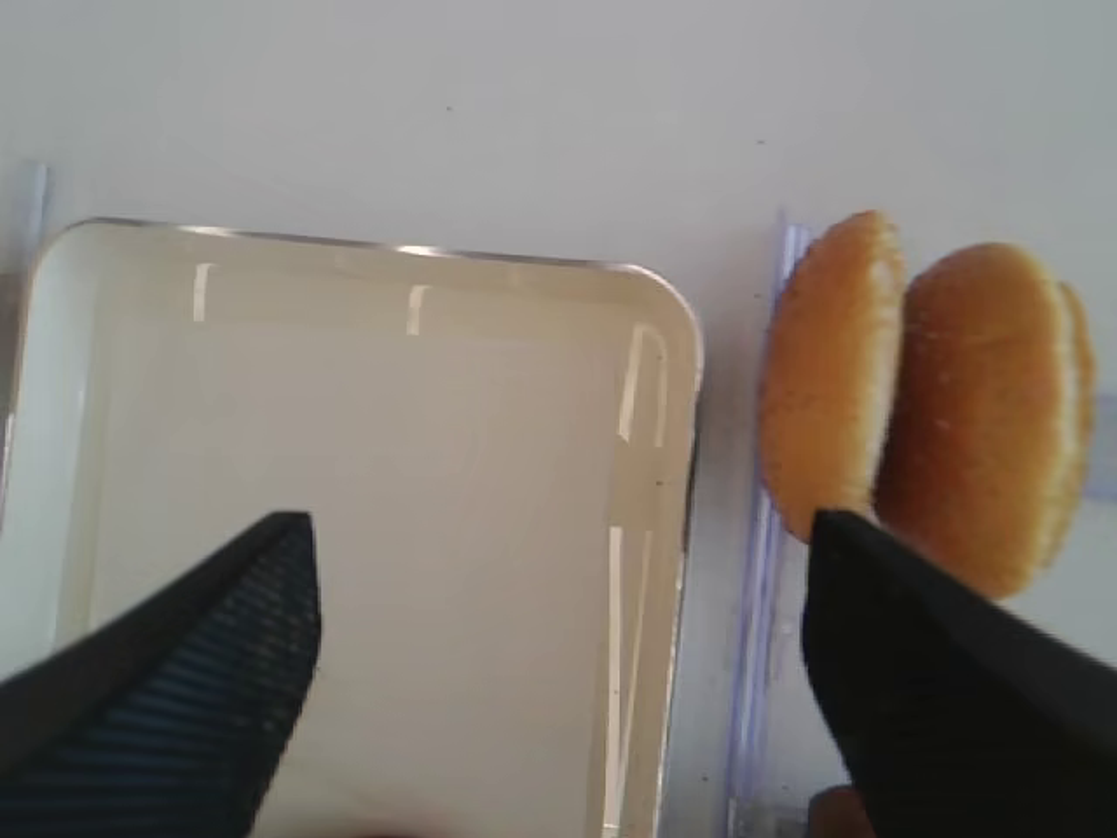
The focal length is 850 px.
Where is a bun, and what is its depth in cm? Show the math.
Pixel: (828, 383)
Edges: (798, 536), (859, 215)
Size in the image = √((859 − 798)² + (536 − 215)²) = 327 px
Physical size ≈ 8.2 cm
Depth = focal length × physical size / size in the image = 850 × 8.2 / 327 = 21.3 cm
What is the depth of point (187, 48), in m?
0.335
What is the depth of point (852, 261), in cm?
20.4
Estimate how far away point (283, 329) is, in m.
0.323
